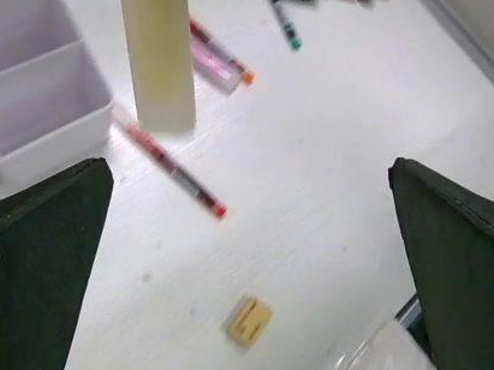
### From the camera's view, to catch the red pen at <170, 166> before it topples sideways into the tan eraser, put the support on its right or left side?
right

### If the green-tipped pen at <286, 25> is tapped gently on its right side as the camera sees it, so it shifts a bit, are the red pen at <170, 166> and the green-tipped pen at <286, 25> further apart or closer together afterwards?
closer together

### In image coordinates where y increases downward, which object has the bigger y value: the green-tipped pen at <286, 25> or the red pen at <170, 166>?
the red pen

